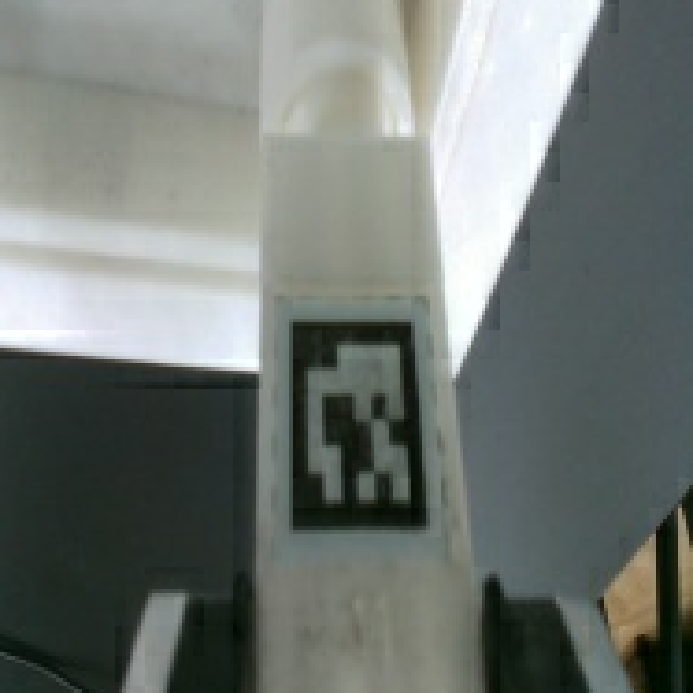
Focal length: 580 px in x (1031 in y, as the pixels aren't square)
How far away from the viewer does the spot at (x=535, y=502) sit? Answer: 277 mm
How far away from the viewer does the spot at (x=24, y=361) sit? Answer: 197 mm
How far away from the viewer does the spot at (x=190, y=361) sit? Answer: 154 mm
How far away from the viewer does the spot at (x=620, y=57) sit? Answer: 158 mm
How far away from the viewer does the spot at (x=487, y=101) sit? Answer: 124 mm
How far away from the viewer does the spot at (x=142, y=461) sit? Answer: 233 mm
